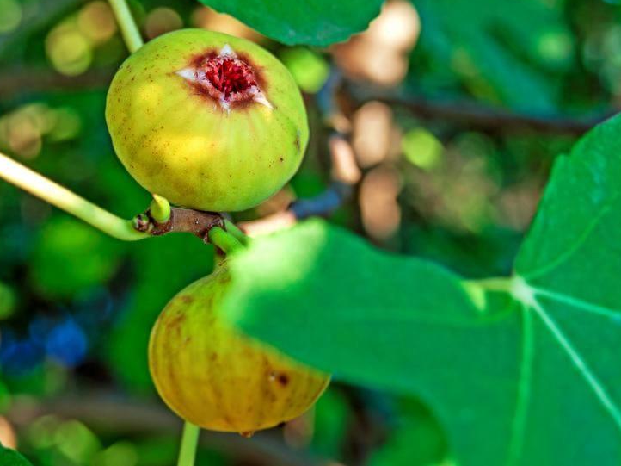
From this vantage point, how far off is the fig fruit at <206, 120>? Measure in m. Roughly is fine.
Depth: 0.33 m.

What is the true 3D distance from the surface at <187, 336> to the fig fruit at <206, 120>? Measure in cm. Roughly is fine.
Roughly 5 cm in a straight line.

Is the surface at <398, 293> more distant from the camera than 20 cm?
yes

